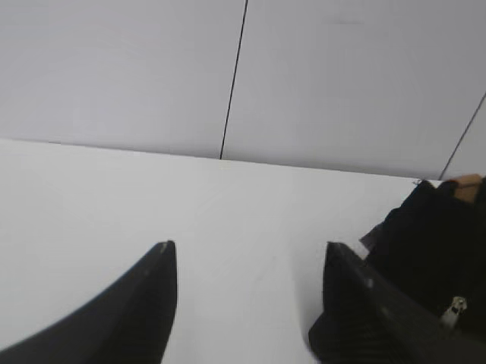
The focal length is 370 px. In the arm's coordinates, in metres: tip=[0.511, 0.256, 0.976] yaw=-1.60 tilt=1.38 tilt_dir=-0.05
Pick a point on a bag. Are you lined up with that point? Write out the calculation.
Bag: at (433, 251)
Where the gripper would land if lowered vertically: below the image
Error right in the image ≈ 0.131 m
Error up in the image ≈ 0.099 m
Image right, in the arm's axes = (cos(yaw), sin(yaw)) = (cos(-1.60), sin(-1.60)) = (-0.029, -1.000)
Image up, in the arm's axes = (-sin(yaw), cos(yaw)) = (1.000, -0.029)
Move = error right × image right + error up × image up = 0.131 × (-0.029, -1.000) + 0.099 × (1.000, -0.029) = (0.095, -0.134) m
New position = tip + move = (0.511, 0.256) + (0.095, -0.134) = (0.606, 0.122) m
Distance to move = √(0.095² + (-0.134)²) = 0.164 m
Lined up (within 0.02 m)? 0.164 ≥ 0.02, so no
